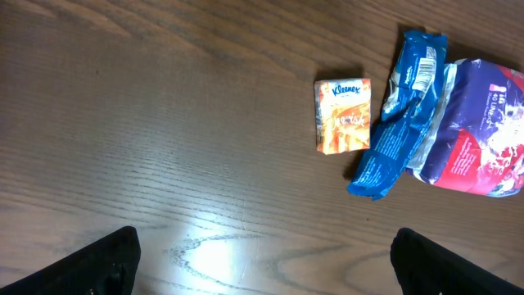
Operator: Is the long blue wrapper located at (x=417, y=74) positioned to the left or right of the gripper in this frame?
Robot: right
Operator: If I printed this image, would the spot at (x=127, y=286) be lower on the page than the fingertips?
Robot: yes
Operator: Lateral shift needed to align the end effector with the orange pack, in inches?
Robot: right by 3.0 in
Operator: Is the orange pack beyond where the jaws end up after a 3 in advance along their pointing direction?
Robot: yes
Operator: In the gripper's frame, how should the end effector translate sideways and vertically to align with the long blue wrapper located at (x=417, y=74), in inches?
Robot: right by 6.1 in, up by 0.8 in
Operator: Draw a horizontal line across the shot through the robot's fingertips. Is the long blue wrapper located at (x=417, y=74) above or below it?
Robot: above
